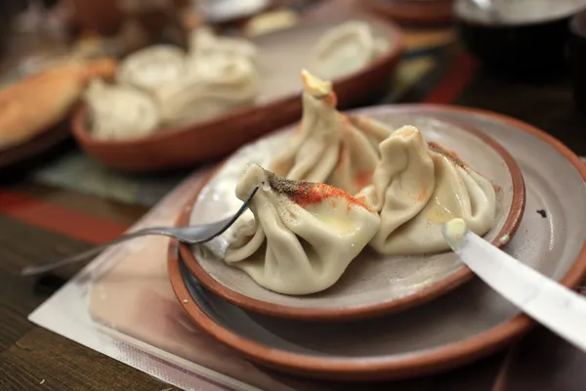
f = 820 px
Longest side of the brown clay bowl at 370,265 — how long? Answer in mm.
181 millimetres

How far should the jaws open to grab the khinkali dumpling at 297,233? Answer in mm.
76 millimetres

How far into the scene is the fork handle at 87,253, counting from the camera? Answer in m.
0.556 metres

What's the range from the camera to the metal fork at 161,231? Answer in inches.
19.9 inches

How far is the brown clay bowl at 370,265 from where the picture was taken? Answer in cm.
45.3 centimetres

